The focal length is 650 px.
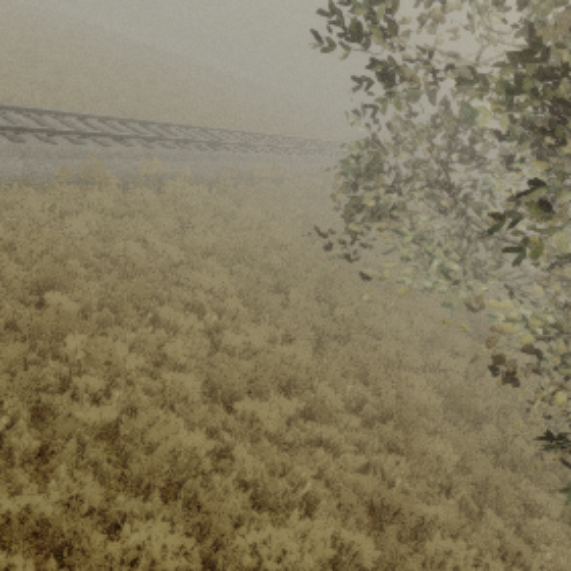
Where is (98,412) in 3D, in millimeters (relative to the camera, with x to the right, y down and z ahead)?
(-2202, 1481, 7559)

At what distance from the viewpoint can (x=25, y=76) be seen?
23.2 m

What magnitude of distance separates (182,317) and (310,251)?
776 cm

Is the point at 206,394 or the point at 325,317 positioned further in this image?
the point at 325,317

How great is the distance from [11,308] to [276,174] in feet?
54.4

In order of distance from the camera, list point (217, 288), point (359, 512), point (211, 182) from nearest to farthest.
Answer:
1. point (359, 512)
2. point (217, 288)
3. point (211, 182)

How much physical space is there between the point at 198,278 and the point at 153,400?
420 cm

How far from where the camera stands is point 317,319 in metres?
13.5

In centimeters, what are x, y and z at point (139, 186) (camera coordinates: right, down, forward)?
(-390, -265, 1695)

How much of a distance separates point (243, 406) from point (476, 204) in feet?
19.9

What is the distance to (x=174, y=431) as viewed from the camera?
308 inches

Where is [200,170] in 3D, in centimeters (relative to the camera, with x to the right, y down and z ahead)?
(-278, -375, 2075)

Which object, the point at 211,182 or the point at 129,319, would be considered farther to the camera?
the point at 211,182

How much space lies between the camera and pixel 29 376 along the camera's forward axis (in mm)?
7341

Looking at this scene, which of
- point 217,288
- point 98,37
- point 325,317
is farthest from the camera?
point 98,37

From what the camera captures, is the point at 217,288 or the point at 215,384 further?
the point at 217,288

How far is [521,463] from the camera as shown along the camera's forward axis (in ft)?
36.6

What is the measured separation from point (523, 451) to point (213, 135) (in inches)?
698

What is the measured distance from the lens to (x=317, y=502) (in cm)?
856

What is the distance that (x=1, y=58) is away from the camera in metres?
24.8

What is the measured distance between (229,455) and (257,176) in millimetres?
15919

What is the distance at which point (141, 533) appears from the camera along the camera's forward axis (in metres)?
6.01

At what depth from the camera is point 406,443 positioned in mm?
10148
